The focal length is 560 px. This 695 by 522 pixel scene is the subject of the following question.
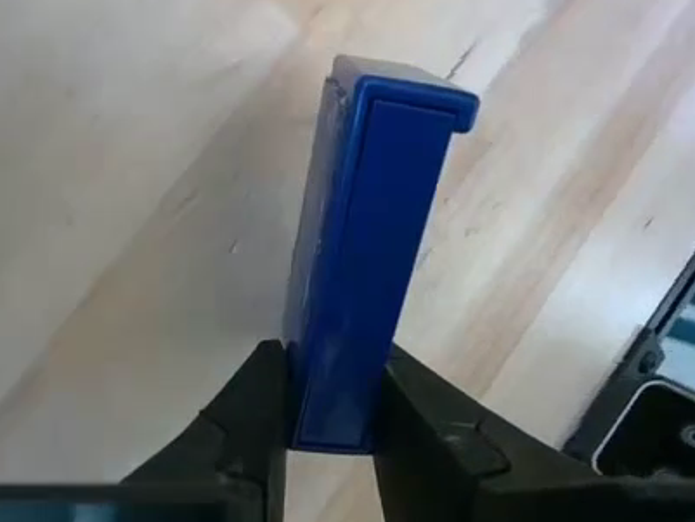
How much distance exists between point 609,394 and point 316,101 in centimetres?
17.9

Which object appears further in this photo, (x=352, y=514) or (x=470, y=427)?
(x=352, y=514)

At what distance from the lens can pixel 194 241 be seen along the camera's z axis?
0.356 feet

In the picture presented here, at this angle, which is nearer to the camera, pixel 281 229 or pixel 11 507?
pixel 11 507

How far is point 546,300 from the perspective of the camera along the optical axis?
0.195 m

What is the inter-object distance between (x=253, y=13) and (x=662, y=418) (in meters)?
0.201

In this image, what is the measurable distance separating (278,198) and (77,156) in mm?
42

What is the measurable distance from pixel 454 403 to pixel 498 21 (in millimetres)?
102

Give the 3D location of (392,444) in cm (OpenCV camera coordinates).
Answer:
(0.6, 2.7, 8.3)

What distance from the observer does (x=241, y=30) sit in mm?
102

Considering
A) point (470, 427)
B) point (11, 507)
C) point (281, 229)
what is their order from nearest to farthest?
1. point (11, 507)
2. point (470, 427)
3. point (281, 229)

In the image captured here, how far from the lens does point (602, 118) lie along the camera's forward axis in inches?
7.18

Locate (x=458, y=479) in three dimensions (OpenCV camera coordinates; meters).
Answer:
(0.012, 0.024, 0.062)

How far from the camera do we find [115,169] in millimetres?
95

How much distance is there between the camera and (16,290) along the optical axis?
90 mm

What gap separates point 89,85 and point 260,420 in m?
0.061

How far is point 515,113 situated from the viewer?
15.6 centimetres

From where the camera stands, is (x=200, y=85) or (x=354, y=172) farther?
(x=200, y=85)

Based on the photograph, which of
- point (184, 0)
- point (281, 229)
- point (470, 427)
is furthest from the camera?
point (281, 229)

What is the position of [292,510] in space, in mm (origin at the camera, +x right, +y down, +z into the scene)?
(-15, 67, 149)

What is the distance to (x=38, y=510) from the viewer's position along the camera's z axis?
0.105 ft

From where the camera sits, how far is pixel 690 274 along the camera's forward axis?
0.818 feet

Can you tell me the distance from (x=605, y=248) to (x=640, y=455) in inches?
2.95
